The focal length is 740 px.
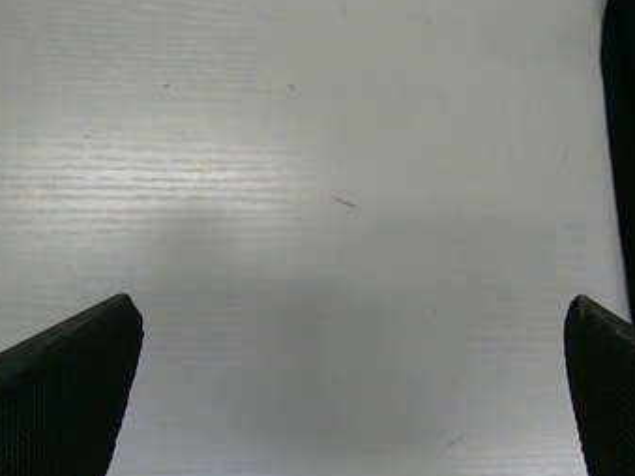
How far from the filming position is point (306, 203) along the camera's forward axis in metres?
0.338

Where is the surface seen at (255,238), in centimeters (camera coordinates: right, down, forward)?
(-2.7, 0.0, 33.4)

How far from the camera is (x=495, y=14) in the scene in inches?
13.83

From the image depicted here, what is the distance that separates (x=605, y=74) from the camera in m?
0.361

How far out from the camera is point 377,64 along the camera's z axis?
1.122 ft

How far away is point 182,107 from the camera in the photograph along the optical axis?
0.328 m

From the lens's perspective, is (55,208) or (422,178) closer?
(55,208)

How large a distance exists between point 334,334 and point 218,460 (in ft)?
0.248

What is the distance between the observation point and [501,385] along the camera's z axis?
1.166 ft

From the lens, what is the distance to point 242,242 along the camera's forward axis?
1.093 ft

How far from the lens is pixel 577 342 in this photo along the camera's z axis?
0.133 meters

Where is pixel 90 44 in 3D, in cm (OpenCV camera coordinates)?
(-9.6, -8.3, 32.1)

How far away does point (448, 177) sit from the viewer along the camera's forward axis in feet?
1.145

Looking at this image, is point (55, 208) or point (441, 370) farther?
point (441, 370)

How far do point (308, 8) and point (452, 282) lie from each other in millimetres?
144

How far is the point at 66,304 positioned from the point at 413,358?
0.156 meters

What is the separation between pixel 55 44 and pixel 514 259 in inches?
9.05

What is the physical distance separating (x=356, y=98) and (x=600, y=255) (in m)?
0.147

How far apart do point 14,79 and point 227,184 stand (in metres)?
0.098

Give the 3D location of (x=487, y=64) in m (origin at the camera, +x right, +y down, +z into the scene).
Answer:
(0.083, -0.084, 0.351)

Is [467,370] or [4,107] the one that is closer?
[4,107]
